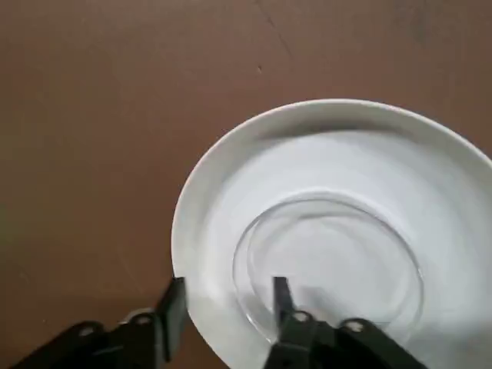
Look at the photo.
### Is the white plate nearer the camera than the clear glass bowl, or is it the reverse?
The white plate.

